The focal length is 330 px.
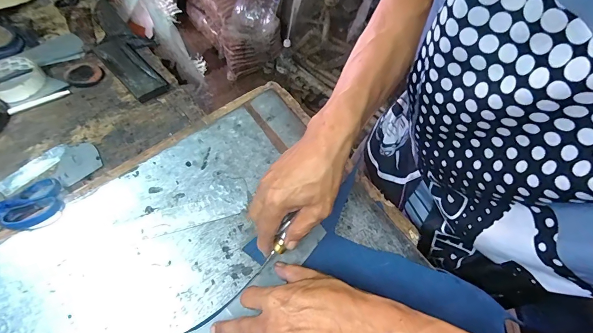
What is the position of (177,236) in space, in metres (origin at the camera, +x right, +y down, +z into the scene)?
(-0.143, 0.084, 0.397)

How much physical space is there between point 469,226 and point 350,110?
0.597ft

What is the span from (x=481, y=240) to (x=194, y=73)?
0.856 metres

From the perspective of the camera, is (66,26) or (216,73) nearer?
(66,26)

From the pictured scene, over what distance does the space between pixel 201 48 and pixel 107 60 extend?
1472mm

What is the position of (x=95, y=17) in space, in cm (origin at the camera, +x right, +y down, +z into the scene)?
(-40.0, -29.7, 65.6)

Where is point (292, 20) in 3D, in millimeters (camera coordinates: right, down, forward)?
(-21, -768, 1737)

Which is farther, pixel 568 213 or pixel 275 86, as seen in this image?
pixel 275 86

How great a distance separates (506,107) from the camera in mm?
233

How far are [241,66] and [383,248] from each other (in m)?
1.482

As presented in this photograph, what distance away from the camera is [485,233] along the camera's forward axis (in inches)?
13.09

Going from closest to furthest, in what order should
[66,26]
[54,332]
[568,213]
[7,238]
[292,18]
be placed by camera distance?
1. [568,213]
2. [54,332]
3. [7,238]
4. [66,26]
5. [292,18]

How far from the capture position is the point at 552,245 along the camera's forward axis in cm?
25.9

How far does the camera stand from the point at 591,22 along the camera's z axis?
0.566 feet

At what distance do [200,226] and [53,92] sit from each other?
0.352m

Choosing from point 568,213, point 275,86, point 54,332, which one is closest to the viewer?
point 568,213

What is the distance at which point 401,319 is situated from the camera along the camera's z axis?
0.846 ft

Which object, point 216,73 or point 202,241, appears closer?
point 202,241

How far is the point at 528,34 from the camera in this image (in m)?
0.205

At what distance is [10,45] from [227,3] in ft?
4.406

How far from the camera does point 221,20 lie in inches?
66.98

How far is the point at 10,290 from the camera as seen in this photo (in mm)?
363

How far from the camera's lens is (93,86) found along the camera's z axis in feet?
1.774
